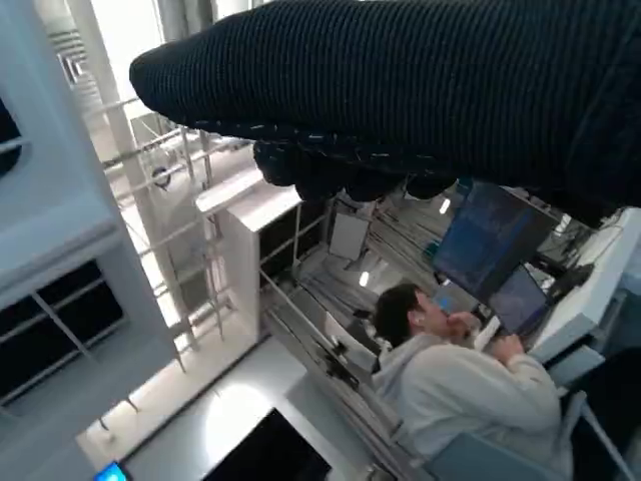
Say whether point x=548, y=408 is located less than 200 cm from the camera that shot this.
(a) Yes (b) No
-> (a) Yes
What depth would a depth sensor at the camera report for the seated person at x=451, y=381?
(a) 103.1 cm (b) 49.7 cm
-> (a) 103.1 cm
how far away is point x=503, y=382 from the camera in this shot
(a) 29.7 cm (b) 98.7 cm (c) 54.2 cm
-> (b) 98.7 cm
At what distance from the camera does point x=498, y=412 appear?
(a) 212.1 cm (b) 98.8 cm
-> (b) 98.8 cm
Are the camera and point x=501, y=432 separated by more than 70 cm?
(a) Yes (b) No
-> (a) Yes
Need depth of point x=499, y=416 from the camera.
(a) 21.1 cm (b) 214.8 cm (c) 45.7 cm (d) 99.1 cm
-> (d) 99.1 cm
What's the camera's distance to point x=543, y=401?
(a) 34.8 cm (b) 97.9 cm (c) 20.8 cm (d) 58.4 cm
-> (b) 97.9 cm
